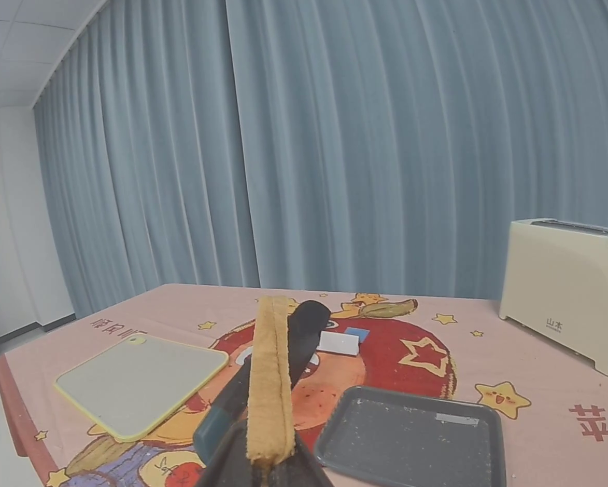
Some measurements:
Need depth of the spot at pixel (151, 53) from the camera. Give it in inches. 52 in
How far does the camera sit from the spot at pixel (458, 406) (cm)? 21 cm
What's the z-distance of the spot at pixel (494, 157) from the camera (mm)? 818 mm
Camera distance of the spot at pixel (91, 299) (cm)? 219 cm
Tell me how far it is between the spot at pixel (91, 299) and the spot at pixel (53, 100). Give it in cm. 218 cm
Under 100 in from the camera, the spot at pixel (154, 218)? yes
